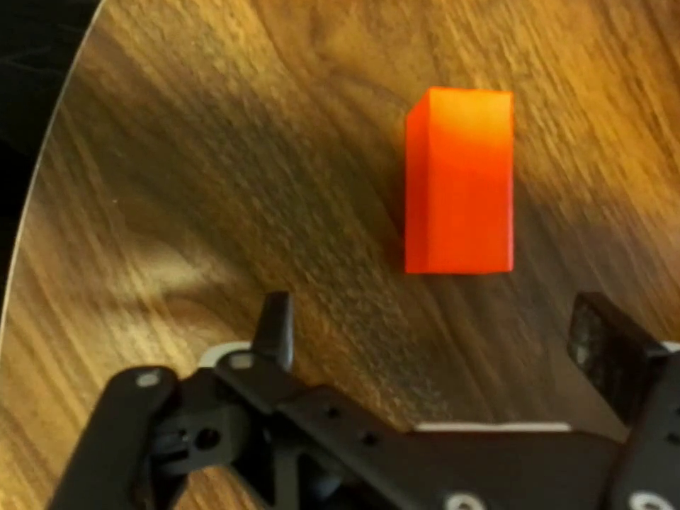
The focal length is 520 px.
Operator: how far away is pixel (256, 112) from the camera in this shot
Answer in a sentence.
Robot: It's 19.0 centimetres away.
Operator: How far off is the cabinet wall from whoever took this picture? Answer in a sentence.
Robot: The camera can't see the cabinet wall from here.
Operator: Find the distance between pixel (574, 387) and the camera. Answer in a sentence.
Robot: It's roughly 20.3 centimetres from the lens.
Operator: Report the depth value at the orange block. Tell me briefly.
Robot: Roughly 16.8 centimetres.
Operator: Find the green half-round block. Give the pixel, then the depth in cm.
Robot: No green half-round block in view, so I can't say.
